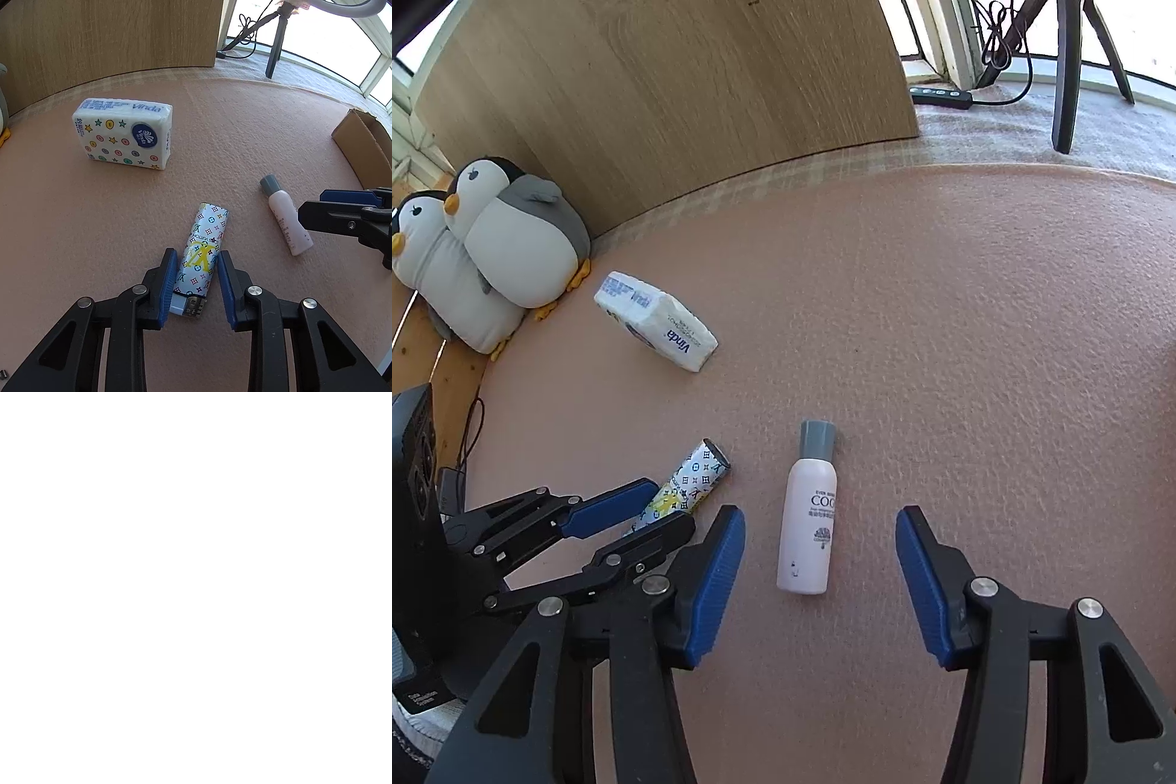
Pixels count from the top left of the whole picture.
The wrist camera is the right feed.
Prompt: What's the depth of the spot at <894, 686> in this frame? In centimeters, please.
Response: 11.0 centimeters, roughly.

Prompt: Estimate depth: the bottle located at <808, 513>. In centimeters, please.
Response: About 13.8 centimeters from the camera.

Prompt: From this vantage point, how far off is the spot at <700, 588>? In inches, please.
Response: 2.9 inches from the camera.

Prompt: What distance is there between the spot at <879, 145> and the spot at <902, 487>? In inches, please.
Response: 10.1 inches or so.

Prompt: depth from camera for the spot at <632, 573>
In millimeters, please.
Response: Close to 134 millimeters.

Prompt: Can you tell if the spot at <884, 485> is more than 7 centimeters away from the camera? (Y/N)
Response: Y.

